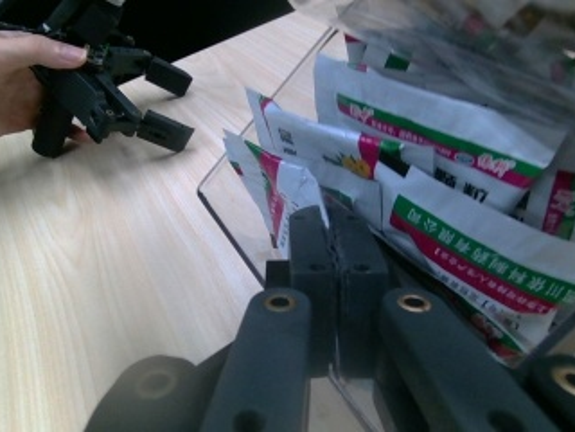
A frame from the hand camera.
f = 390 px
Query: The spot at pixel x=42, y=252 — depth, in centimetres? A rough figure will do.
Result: 27 cm
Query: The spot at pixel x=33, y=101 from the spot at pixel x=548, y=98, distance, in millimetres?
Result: 367 mm
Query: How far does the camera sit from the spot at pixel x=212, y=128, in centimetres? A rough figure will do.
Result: 34 cm
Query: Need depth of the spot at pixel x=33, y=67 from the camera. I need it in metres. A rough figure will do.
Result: 0.29 m
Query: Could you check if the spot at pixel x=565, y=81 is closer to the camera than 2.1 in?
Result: no
